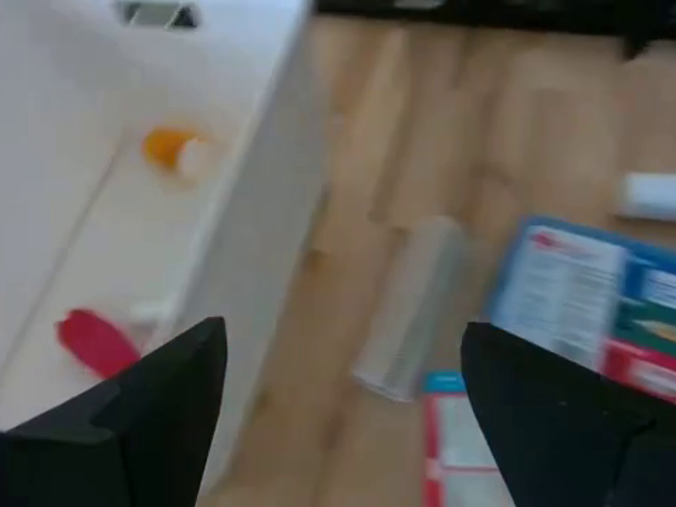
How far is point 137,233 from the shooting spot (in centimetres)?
50.0

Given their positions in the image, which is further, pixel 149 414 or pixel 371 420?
pixel 371 420

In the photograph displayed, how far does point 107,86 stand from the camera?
18.31 inches

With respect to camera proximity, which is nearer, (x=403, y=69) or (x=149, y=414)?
(x=149, y=414)

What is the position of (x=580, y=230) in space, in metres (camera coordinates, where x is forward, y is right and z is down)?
(0.405, 0.206, -0.020)

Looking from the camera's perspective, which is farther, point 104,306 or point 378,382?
point 104,306

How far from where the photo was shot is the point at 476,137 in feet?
1.677

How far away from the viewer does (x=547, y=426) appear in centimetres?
7.6

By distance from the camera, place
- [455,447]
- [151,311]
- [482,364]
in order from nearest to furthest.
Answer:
[482,364]
[455,447]
[151,311]

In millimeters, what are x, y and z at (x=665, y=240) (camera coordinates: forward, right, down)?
(437, 298, -12)

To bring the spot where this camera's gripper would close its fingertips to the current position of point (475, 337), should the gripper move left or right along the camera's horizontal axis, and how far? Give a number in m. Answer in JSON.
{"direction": "right", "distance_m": 0.028}

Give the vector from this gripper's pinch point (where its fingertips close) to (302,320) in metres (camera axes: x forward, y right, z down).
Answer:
(0.336, -0.037, 0.046)

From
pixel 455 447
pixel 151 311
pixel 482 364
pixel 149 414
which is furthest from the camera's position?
pixel 151 311

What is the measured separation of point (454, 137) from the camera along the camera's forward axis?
1.689ft

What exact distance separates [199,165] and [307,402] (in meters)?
0.295

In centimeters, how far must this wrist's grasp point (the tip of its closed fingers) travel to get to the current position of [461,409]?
29.9

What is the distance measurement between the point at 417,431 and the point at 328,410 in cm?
7.8

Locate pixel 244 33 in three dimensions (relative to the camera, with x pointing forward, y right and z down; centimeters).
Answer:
(35.3, -7.4, -17.3)

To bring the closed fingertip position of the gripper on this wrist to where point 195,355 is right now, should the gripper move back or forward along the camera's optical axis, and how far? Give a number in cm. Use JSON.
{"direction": "back", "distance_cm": 2.8}

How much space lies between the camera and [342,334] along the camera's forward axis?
17.15 inches

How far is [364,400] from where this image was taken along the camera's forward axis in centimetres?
40.8

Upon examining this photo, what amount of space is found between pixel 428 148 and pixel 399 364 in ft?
0.831

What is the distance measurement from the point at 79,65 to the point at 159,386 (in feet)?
1.598

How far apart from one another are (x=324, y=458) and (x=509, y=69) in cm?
46.9

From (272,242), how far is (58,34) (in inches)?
11.75

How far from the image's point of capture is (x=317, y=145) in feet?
1.319

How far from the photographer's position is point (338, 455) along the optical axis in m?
0.392
